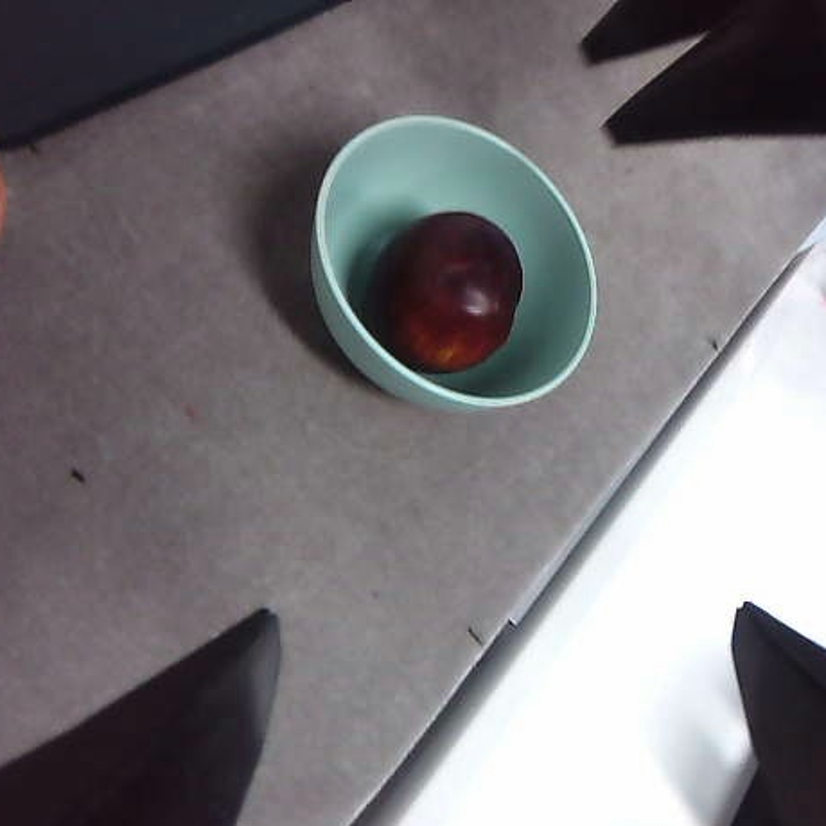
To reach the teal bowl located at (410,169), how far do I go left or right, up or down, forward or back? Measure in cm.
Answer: 4.3 to the left, 5.4 up, 25.6 forward
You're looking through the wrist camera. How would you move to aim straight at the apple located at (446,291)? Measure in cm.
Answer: 2.5 to the left, 1.3 up
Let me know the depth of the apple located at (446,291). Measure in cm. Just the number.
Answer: 30.8
